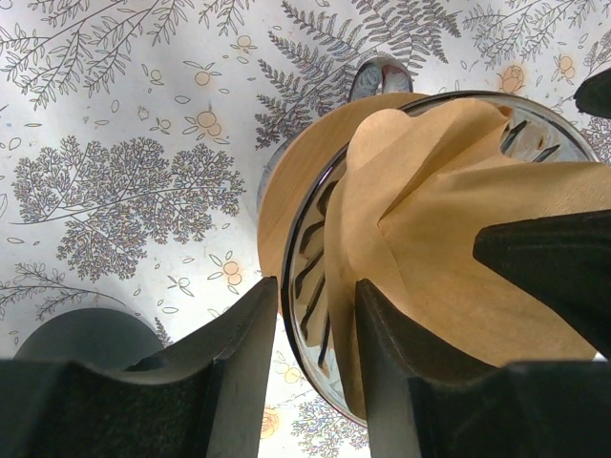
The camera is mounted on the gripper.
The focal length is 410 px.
[INFO] greater camera distance (the spot at <336, 121>, the brown paper coffee filter at <436, 234>): The spot at <336, 121>
[INFO] the spot at <102, 256> z distance from camera: 259 millimetres
[INFO] the spot at <94, 398> depth (from camera): 38 millimetres
[INFO] the spot at <151, 343> camera range: 263 millimetres
[INFO] distance camera to the spot at <395, 441>: 74 millimetres
[INFO] camera-to-spot at <243, 320> distance: 101 millimetres
[INFO] the spot at <247, 404> z-depth: 93 millimetres
